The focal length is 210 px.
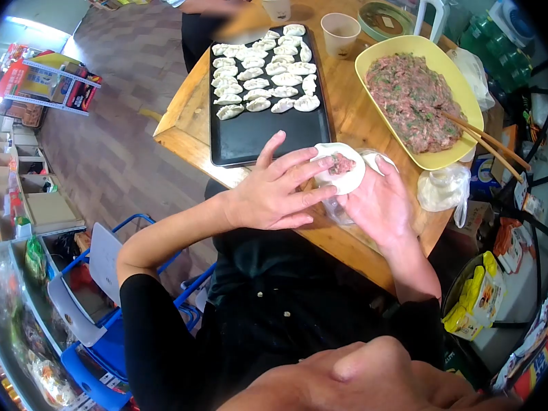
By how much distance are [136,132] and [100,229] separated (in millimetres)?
705

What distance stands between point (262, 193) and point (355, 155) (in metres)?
0.14

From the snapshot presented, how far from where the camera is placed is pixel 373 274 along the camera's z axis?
36.8 centimetres

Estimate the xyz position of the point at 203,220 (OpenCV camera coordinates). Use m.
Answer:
(-0.103, 0.021, 0.297)

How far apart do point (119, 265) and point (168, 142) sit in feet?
0.94

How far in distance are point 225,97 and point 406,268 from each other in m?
0.45

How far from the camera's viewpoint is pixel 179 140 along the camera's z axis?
1.362ft

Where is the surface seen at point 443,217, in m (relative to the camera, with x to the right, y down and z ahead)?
(0.355, 0.022, 0.335)

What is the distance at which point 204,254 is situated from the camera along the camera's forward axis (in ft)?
3.62

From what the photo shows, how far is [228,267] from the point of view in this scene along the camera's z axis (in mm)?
515

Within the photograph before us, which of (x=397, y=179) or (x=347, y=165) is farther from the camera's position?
(x=347, y=165)

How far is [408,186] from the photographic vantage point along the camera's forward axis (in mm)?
340

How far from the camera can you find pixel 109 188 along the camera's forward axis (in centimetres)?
121.7

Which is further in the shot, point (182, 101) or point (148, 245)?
point (182, 101)

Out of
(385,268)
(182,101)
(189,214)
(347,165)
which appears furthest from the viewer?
(182,101)

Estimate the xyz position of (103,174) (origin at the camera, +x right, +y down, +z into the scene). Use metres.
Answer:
(-1.320, -0.251, 1.233)

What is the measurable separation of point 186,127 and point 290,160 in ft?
0.97

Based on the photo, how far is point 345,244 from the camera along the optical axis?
37.3cm

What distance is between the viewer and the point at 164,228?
0.29 meters

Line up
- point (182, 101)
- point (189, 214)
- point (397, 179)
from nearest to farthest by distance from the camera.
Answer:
1. point (397, 179)
2. point (189, 214)
3. point (182, 101)

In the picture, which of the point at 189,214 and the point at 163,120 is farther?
the point at 163,120

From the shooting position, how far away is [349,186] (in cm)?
27.9

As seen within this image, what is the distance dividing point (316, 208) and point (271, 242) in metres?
0.12
